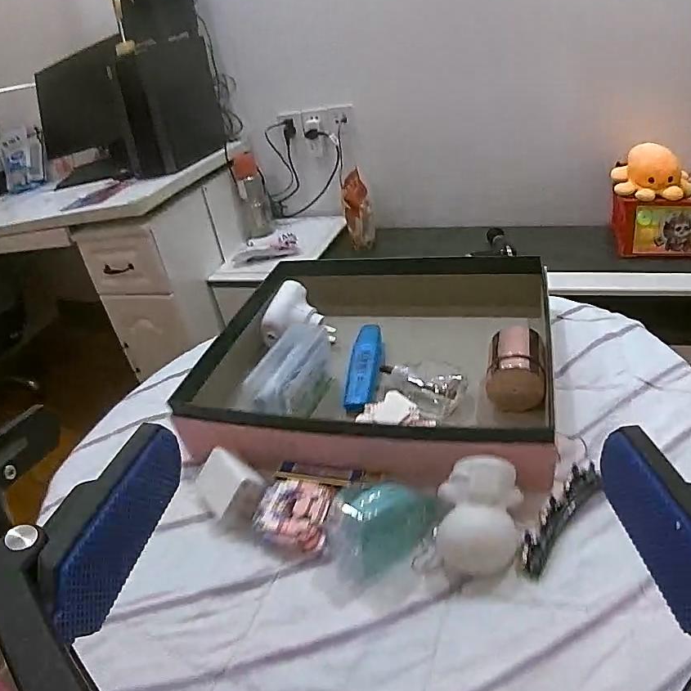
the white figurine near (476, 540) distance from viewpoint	9.9 inches
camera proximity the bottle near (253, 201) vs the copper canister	the copper canister
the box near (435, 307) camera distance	20.5 inches
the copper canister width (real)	1.7 inches
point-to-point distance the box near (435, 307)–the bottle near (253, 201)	43.8 inches
